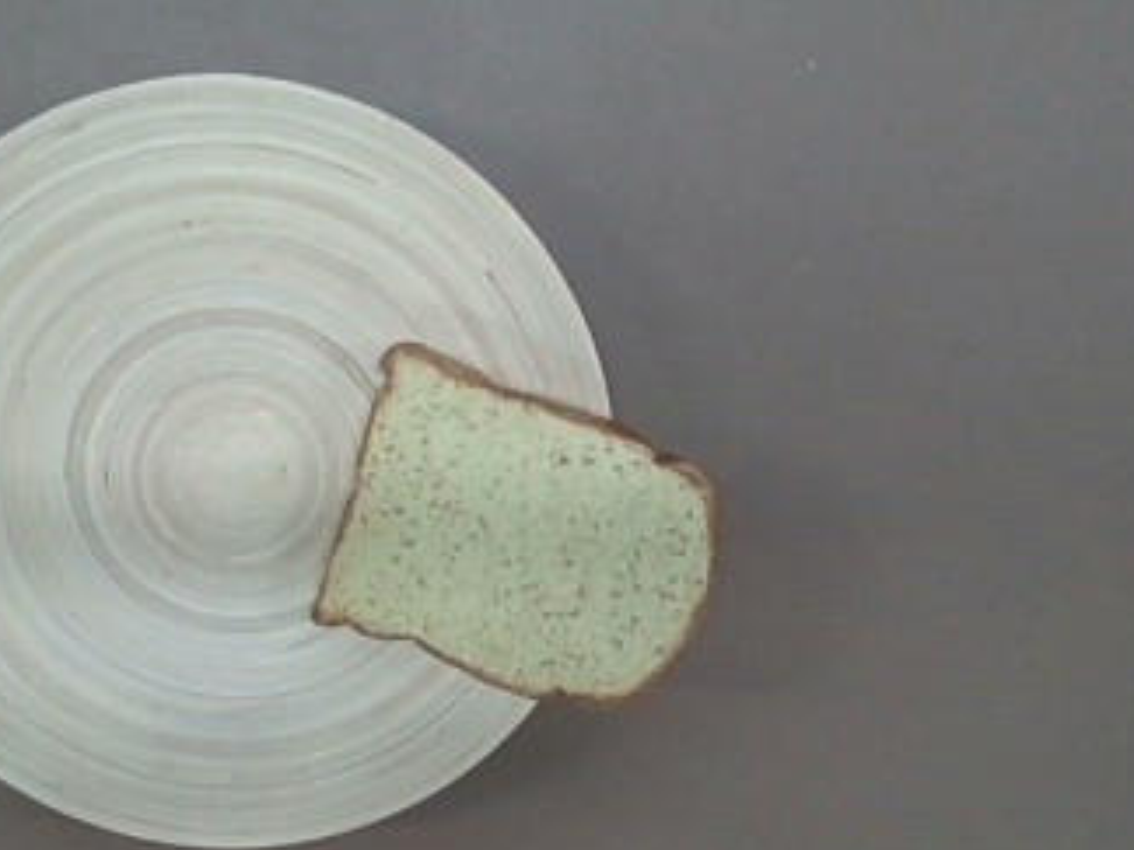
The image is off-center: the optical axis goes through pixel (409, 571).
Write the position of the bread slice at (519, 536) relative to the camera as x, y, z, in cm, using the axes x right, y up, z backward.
(4.2, 1.3, -51.6)
